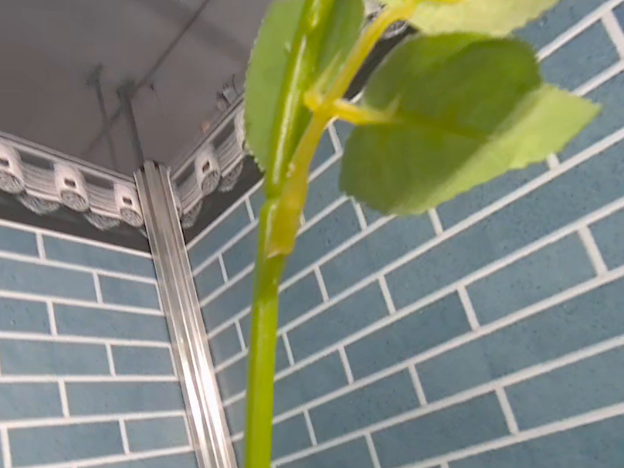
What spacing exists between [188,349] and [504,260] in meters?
0.38

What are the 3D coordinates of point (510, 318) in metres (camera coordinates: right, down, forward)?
(0.158, 0.068, 0.436)

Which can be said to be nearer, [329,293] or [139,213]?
[329,293]

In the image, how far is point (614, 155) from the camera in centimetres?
42.3

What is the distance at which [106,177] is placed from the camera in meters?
0.69

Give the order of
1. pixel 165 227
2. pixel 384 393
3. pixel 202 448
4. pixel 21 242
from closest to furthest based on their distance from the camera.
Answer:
1. pixel 384 393
2. pixel 21 242
3. pixel 202 448
4. pixel 165 227

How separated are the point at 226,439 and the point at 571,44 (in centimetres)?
48.6

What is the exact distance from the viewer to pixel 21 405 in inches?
17.61

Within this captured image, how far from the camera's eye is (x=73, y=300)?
0.55 metres

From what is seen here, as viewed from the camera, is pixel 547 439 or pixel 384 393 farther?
pixel 384 393

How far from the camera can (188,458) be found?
0.58 m

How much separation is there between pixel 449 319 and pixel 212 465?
1.023ft

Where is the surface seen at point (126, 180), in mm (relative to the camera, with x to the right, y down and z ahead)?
(-262, -66, 721)

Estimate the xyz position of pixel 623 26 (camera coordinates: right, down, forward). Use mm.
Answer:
(222, -134, 442)

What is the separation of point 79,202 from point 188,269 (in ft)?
0.52

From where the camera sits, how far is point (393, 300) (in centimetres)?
50.1

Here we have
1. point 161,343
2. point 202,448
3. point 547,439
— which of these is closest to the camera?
point 547,439

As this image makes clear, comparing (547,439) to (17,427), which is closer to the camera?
(547,439)

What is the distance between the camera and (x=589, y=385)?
1.287 feet

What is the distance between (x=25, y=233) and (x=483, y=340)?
1.542 feet

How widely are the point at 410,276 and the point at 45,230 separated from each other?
0.40 meters

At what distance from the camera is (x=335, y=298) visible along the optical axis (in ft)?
1.78

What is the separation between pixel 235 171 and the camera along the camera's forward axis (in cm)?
67.5
